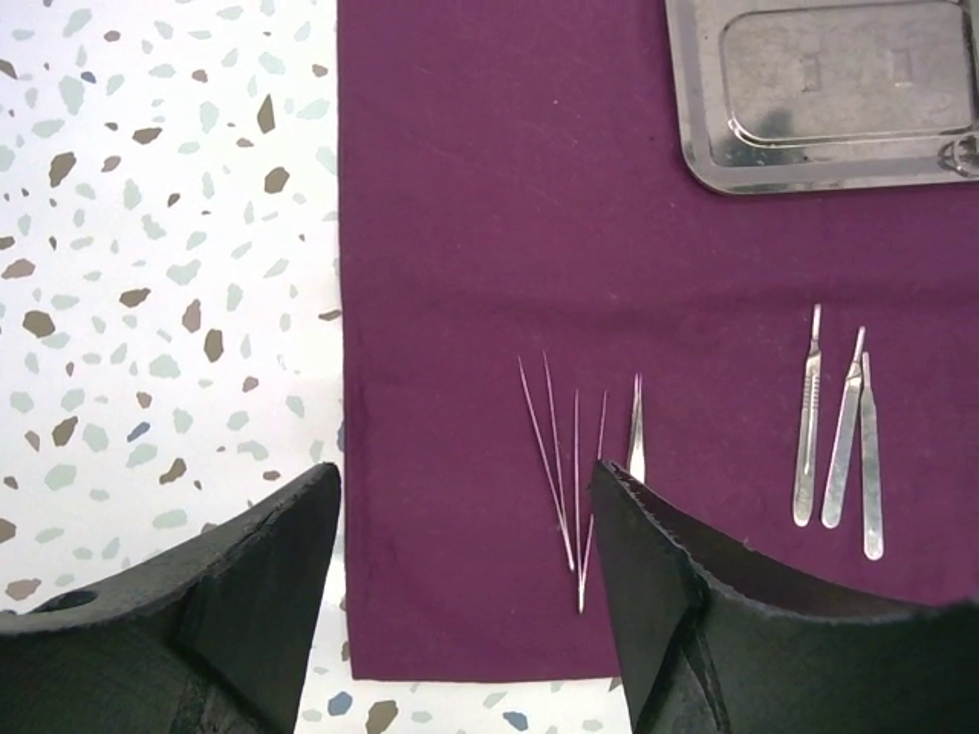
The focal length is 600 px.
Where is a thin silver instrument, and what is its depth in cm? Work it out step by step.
Pixel: (803, 490)
Opposite edges: (801, 526), (816, 305)
Span in the image = sqrt((816 - 801)^2 + (526 - 305)^2) = 222 px
True span ≈ 13.6 cm
Distance from the camera = focal length * true span / span in the image = 600 * 13.6 / 222 = 36.8 cm
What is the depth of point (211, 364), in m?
0.37
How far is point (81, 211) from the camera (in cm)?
37.8
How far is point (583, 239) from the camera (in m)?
0.37
